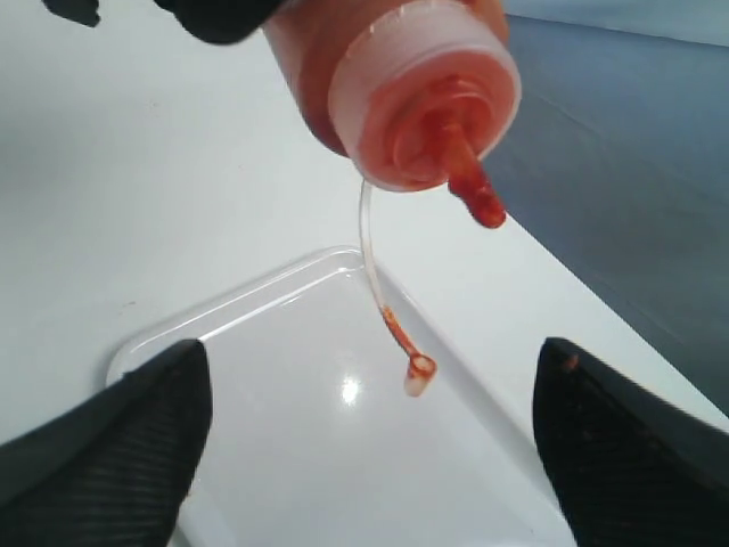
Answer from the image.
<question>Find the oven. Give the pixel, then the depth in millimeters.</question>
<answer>I don't see any oven in this image.</answer>
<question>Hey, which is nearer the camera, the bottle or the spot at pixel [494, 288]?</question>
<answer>The closer one is the bottle.</answer>
